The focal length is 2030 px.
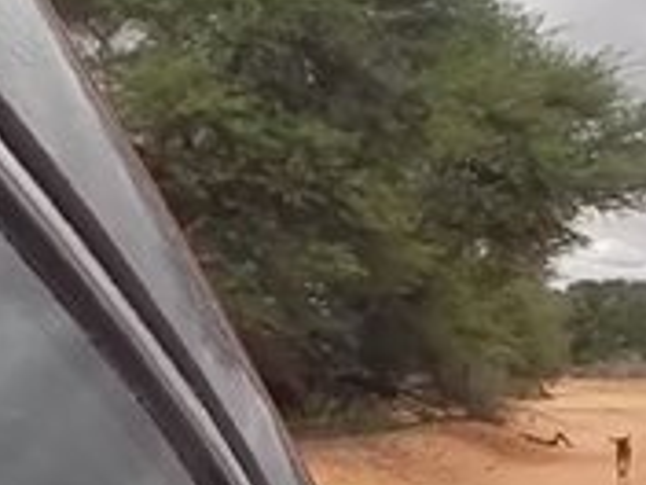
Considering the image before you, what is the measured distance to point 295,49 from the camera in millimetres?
23986

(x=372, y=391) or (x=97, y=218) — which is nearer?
(x=97, y=218)

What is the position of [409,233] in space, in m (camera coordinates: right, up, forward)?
(1.14, 0.12, 26.78)

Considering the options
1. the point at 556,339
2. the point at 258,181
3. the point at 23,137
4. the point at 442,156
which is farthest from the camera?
the point at 556,339

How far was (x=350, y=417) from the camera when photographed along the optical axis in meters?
28.9

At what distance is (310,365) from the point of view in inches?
1083

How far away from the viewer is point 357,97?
24919 mm

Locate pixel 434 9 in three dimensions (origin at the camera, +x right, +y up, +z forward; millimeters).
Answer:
(1456, 3032, 26439)

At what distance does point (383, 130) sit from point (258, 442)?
77.2 ft

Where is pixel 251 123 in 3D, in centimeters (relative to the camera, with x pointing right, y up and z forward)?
(-78, 132, 2277)

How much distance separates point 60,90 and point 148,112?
20964mm

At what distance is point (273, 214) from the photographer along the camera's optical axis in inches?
950

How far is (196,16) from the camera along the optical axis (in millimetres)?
23288

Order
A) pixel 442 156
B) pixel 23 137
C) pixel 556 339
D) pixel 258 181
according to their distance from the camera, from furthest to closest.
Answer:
pixel 556 339, pixel 442 156, pixel 258 181, pixel 23 137

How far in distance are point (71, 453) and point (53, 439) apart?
2 centimetres

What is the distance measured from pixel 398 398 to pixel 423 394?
51.7 inches

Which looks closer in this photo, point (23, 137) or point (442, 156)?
point (23, 137)

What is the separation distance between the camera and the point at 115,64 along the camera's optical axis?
915 inches

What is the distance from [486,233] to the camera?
30.6 meters

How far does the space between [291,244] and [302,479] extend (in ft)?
73.6

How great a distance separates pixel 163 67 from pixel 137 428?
21.0 metres

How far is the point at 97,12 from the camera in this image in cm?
2381

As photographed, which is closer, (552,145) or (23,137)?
(23,137)
